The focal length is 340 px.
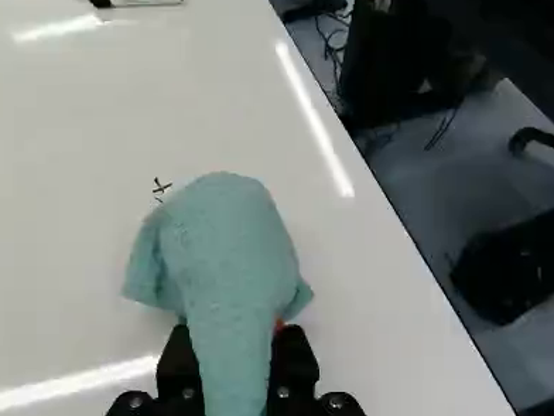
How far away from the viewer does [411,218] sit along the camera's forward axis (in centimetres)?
123.6

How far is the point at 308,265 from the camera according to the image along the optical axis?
0.867ft

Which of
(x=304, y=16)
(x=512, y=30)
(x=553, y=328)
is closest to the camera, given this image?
(x=512, y=30)

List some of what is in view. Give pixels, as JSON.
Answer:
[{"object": "green towel", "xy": [228, 246]}]

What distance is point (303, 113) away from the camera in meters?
0.358

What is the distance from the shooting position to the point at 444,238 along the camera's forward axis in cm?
119.9

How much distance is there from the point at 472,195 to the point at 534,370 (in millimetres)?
589

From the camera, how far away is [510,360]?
38.72 inches

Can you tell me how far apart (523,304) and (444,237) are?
0.315m

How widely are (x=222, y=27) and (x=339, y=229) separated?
11.68 inches

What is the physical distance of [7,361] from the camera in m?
0.201

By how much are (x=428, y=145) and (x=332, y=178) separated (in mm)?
1236

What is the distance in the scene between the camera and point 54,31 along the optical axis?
1.371 feet

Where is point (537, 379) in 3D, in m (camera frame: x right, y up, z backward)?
(0.718, -0.477, -0.956)

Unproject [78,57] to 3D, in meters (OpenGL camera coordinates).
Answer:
(-0.230, 0.173, -0.393)

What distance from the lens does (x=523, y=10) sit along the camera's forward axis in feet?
2.012

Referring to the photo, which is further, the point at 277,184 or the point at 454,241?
the point at 454,241

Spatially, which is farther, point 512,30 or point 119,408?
point 512,30
